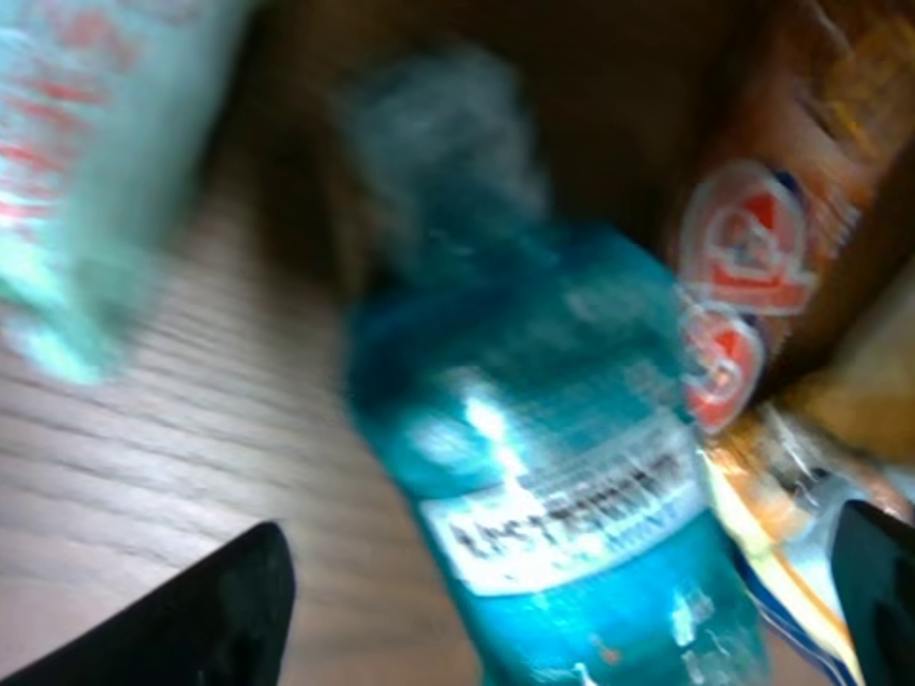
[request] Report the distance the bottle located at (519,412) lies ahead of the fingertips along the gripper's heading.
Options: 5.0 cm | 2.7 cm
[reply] 2.7 cm
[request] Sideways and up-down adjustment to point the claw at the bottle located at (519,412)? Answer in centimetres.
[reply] 0.5 cm to the left; 1.1 cm up.
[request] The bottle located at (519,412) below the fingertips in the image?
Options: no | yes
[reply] no
